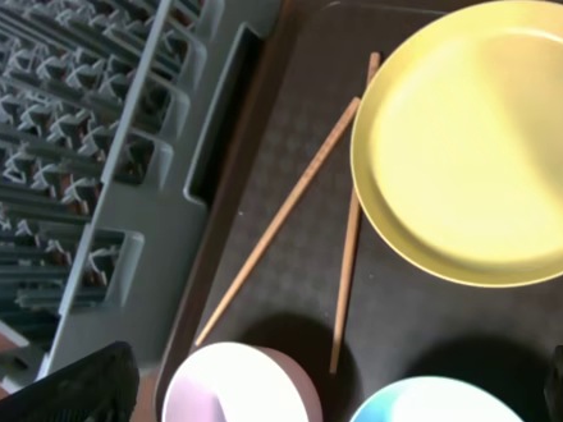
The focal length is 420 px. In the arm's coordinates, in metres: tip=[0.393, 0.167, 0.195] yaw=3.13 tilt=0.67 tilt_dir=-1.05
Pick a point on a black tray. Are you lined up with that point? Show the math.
Black tray: at (430, 326)
Spot straight below the gripper: (447, 319)
Offset right in the image ≈ -0.011 m
Offset up in the image ≈ -0.005 m
Image right, in the arm's axes = (cos(yaw), sin(yaw)) = (cos(3.13), sin(3.13)) = (-1.000, 0.012)
Image up, in the arm's axes = (-sin(yaw), cos(yaw)) = (-0.012, -1.000)
Move = offset right × image right + offset up × image up = -0.011 × (-1.000, 0.012) + (-0.005) × (-0.012, -1.000) = (0.011, 0.005) m
Target = tip + move = (0.393, 0.167) + (0.011, 0.005) = (0.404, 0.172) m
Distance to move = √(0.011² + 0.005²) = 0.012 m
Lined up (within 0.02 m)? 0.012 < 0.02, so yes
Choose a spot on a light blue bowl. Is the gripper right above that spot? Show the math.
Light blue bowl: at (430, 417)
Spot straight below the gripper: (447, 319)
Offset right in the image ≈ -0.012 m
Offset up in the image ≈ -0.063 m
Image right, in the arm's axes = (cos(yaw), sin(yaw)) = (cos(3.13), sin(3.13)) = (-1.000, 0.012)
Image up, in the arm's axes = (-sin(yaw), cos(yaw)) = (-0.012, -1.000)
Move = offset right × image right + offset up × image up = -0.012 × (-1.000, 0.012) + (-0.063) × (-0.012, -1.000) = (0.013, 0.063) m
Target = tip + move = (0.393, 0.167) + (0.013, 0.063) = (0.406, 0.230) m
Distance to move = √(0.013² + 0.063²) = 0.064 m
Lined up (within 0.02 m)? 0.064 ≥ 0.02, so no
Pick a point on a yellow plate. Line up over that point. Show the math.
Yellow plate: at (509, 134)
Spot straight below the gripper: (447, 319)
Offset right in the image ≈ 0.044 m
Offset up in the image ≈ 0.122 m
Image right, in the arm's axes = (cos(yaw), sin(yaw)) = (cos(3.13), sin(3.13)) = (-1.000, 0.012)
Image up, in the arm's axes = (-sin(yaw), cos(yaw)) = (-0.012, -1.000)
Move = offset right × image right + offset up × image up = 0.044 × (-1.000, 0.012) + 0.122 × (-0.012, -1.000) = (-0.045, -0.121) m
Target = tip + move = (0.393, 0.167) + (-0.045, -0.121) = (0.348, 0.046) m
Distance to move = √((-0.045)² + (-0.121)²) = 0.129 m
Lined up already (within 0.02 m)? 0.129 ≥ 0.02, so no
